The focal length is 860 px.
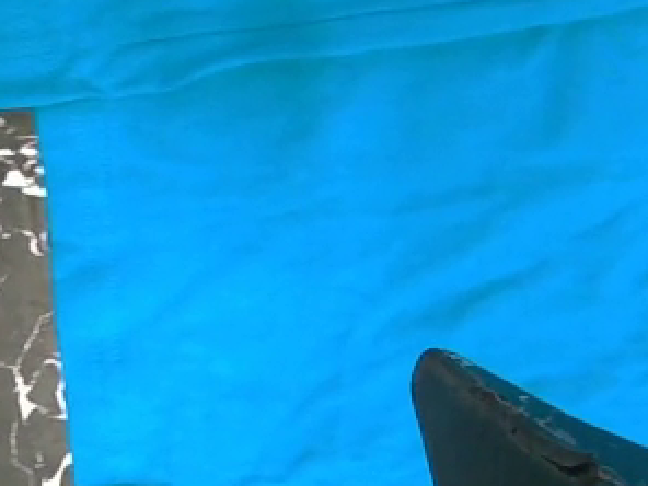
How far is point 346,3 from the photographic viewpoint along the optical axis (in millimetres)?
249

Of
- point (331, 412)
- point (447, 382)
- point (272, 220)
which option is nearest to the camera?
point (447, 382)

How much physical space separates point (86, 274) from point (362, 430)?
0.350 ft

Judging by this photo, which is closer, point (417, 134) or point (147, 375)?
point (417, 134)

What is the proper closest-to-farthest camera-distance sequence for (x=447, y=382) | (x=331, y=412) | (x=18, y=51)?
(x=447, y=382)
(x=18, y=51)
(x=331, y=412)

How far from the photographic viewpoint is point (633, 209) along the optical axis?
0.274m

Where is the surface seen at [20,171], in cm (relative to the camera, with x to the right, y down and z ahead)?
(-9.7, -2.3, 26.3)

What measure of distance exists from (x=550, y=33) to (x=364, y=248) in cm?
8.2

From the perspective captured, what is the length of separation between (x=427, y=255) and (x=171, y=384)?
0.095 metres

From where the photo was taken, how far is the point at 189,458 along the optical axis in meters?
0.294

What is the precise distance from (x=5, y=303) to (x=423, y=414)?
0.175 meters

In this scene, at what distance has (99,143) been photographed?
25.9cm

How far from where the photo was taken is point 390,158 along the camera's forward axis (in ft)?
0.871

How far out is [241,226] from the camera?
0.885ft

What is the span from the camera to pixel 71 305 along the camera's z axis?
0.899ft

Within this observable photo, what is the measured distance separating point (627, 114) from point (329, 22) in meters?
0.091

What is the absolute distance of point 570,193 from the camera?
10.68 inches

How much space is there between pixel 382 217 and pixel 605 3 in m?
0.086

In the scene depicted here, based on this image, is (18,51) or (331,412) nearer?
(18,51)

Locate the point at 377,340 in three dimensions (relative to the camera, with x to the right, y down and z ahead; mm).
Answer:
(16, 32, 284)

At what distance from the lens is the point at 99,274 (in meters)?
0.272

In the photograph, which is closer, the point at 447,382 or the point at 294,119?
the point at 447,382

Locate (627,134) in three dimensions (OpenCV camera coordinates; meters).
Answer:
(0.087, -0.032, 0.267)
